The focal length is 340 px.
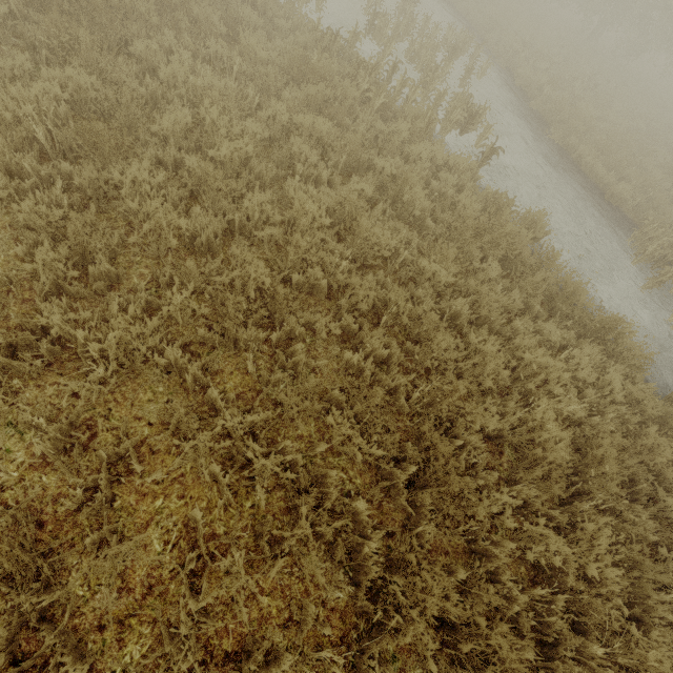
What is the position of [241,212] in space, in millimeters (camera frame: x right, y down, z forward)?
(-1148, -1490, 4059)

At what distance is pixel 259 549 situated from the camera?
2752mm

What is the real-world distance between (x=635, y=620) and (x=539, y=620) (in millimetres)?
1136

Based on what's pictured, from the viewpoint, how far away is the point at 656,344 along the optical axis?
695cm

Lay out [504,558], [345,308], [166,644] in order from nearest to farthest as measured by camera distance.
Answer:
1. [166,644]
2. [504,558]
3. [345,308]

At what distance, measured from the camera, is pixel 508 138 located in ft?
32.9

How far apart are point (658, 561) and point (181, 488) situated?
5.25m

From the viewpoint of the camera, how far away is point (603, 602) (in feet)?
10.1

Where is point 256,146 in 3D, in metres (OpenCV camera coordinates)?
(-1.22, -2.87, 5.09)

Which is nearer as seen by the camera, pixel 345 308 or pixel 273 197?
pixel 345 308

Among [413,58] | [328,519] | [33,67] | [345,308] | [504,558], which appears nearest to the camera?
[328,519]

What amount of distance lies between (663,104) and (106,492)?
32309 mm

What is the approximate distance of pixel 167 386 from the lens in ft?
10.3

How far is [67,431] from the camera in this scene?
265 centimetres

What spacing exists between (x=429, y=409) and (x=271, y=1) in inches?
358

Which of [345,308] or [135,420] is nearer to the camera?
[135,420]

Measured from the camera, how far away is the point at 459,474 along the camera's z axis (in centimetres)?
374

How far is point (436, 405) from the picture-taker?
148 inches

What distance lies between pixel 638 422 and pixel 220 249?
6577 millimetres

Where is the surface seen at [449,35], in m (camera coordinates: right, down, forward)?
(3.90, -10.39, 11.60)

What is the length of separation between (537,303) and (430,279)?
1.95 m

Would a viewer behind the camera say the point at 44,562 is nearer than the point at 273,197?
Yes

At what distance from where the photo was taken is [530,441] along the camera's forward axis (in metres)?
4.35
